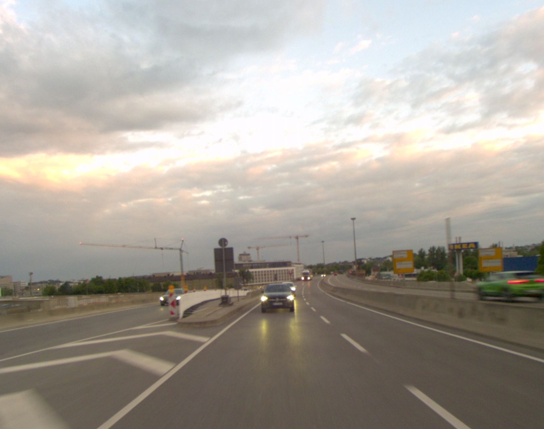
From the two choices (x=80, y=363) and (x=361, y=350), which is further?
(x=361, y=350)

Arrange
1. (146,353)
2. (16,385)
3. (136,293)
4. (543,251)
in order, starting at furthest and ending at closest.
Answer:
(543,251)
(136,293)
(146,353)
(16,385)

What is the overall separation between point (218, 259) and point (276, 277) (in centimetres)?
4687

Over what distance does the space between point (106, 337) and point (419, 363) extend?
10236mm

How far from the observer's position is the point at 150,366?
305 inches

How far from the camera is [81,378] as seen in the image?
6.91 m

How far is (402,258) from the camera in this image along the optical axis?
57463 millimetres

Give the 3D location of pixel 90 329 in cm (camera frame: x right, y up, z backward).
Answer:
(-773, -488, -1572)

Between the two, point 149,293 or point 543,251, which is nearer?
point 149,293

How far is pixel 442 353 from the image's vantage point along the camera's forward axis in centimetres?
863

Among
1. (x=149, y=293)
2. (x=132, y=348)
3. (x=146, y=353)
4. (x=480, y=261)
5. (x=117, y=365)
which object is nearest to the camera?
(x=117, y=365)

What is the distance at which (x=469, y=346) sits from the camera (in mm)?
9291

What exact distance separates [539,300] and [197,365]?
15.1 meters

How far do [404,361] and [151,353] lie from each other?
6.20 m

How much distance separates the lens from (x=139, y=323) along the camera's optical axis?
17273 millimetres

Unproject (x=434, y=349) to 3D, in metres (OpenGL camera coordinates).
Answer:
(4.12, -3.38, -9.11)

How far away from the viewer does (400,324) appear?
48.2 ft

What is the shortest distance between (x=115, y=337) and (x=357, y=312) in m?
13.5

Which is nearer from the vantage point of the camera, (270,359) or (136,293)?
(270,359)

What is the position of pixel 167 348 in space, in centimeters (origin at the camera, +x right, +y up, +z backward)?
(-286, -366, -999)

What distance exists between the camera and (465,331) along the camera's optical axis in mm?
11049

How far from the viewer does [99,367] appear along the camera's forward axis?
7907mm

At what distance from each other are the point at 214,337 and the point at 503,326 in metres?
8.35
